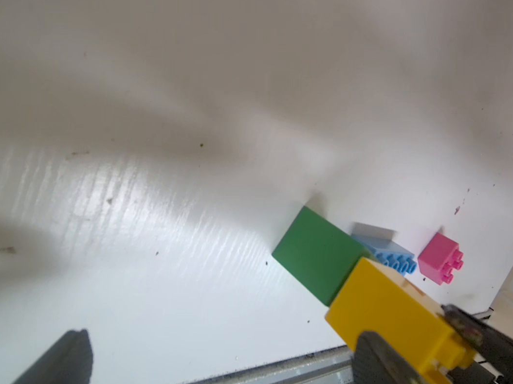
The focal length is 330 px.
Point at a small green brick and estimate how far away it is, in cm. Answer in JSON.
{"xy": [319, 254], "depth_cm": 16.2}
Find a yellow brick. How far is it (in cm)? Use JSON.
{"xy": [377, 303], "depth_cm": 13.8}
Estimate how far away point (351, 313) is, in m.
0.144
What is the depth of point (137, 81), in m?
0.103
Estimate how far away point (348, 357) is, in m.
0.281
